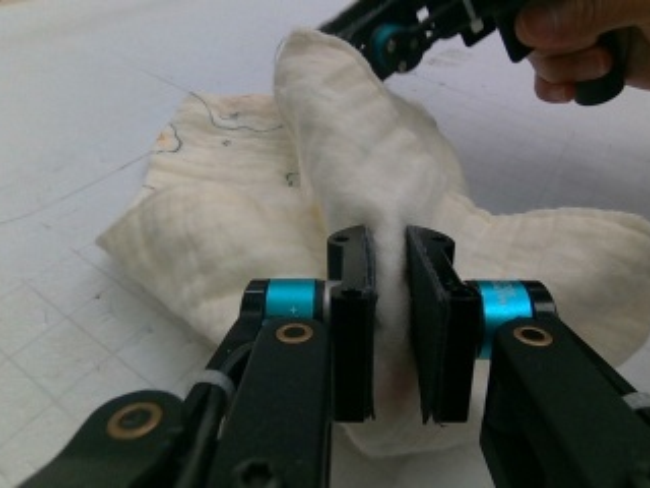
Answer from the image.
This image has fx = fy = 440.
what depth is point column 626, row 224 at 12 centimetres
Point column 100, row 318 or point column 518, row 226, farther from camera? point column 100, row 318
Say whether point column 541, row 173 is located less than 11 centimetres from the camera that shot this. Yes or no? no
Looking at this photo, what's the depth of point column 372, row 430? 9 centimetres
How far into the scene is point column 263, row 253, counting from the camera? 13 centimetres
